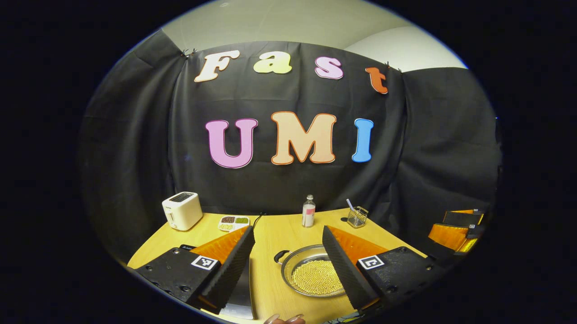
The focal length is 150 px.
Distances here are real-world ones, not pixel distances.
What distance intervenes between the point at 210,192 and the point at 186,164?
24.9 centimetres

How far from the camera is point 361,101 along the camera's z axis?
734 mm

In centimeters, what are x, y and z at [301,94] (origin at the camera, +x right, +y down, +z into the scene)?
(7.1, -44.1, 69.9)

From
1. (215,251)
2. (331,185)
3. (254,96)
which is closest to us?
(215,251)

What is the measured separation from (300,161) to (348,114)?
0.420 metres

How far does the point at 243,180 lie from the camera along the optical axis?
2.445 ft

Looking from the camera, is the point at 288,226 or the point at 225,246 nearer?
the point at 225,246

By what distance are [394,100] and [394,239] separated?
974 mm

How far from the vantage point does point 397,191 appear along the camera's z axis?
2.657ft

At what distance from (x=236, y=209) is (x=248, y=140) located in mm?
451

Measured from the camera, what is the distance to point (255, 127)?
0.705 meters

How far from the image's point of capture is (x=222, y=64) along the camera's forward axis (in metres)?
0.630

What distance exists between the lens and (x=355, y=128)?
75.1 cm

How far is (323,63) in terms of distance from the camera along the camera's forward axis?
2.247 ft

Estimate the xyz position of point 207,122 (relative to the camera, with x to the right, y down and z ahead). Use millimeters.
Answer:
(-453, -270, 682)

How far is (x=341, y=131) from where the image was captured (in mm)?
741

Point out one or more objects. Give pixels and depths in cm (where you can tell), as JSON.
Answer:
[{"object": "straw", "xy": [350, 204], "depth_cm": 65.3}, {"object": "small clear bottle", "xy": [309, 211]}, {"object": "boxy cream toaster", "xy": [182, 210], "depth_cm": 48.3}, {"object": "pot", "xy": [313, 276]}, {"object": "wooden table", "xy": [279, 233], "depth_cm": 57.1}]

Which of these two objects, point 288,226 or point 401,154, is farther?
point 401,154
